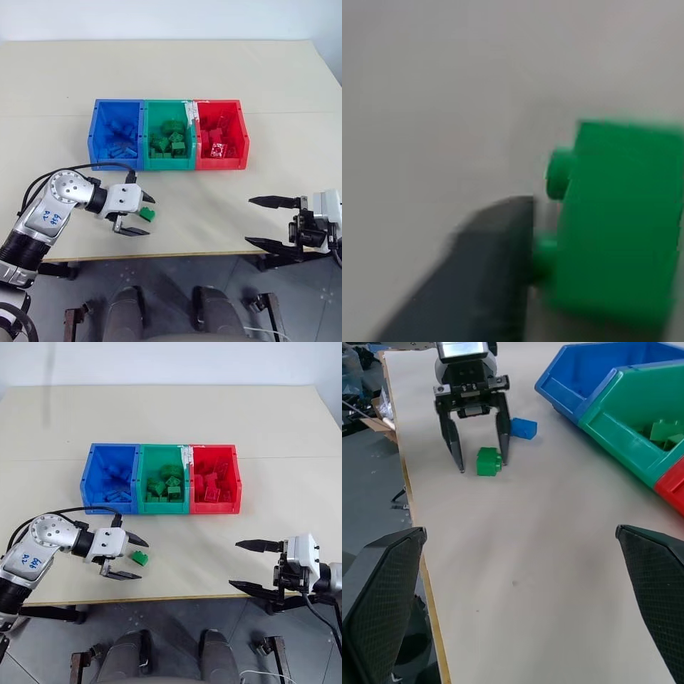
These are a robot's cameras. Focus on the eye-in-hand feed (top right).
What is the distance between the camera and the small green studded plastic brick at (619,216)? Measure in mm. Its depth is about 95 millimeters.
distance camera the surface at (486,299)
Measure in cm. It's about 7 centimeters away.
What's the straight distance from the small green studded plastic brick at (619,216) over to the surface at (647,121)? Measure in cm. That's roughly 2 centimeters.
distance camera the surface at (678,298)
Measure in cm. 9 centimeters.
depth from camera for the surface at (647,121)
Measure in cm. Somewhere near 11 centimeters.
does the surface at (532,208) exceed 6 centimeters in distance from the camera Yes.
